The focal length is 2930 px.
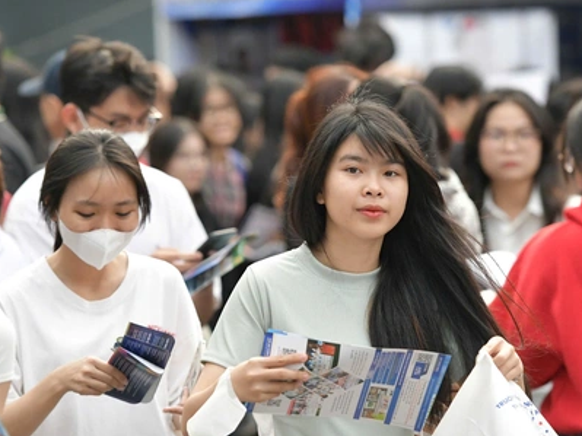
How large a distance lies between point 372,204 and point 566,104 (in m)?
6.50

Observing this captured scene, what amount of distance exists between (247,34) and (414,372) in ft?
69.3

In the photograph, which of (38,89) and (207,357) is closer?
(207,357)

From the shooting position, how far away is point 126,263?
25.4 feet

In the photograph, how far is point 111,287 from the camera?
25.0 ft

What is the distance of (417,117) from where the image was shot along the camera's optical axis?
10.3m

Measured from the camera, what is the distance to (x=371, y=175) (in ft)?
22.4

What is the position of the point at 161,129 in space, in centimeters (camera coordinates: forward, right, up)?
(1437, -64, 44)

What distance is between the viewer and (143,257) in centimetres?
786

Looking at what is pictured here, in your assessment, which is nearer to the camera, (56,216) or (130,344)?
(130,344)

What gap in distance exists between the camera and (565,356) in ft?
29.9

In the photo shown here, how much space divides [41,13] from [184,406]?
3677cm

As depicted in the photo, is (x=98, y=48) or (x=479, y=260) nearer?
(x=479, y=260)

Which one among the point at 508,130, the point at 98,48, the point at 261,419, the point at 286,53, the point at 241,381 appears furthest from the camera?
the point at 286,53

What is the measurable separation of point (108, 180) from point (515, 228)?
4710mm

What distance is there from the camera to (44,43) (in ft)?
140

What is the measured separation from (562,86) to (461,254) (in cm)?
690

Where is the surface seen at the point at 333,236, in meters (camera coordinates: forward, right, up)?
(6.98, 0.10, -0.05)

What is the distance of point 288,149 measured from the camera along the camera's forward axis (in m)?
12.5

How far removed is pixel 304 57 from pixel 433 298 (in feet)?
50.6

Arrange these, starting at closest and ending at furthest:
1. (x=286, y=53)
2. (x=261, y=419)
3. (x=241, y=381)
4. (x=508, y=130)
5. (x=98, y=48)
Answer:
1. (x=241, y=381)
2. (x=261, y=419)
3. (x=98, y=48)
4. (x=508, y=130)
5. (x=286, y=53)

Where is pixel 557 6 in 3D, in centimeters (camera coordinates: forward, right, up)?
(2745, 250, 198)

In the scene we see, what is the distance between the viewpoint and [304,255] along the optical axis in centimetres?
694
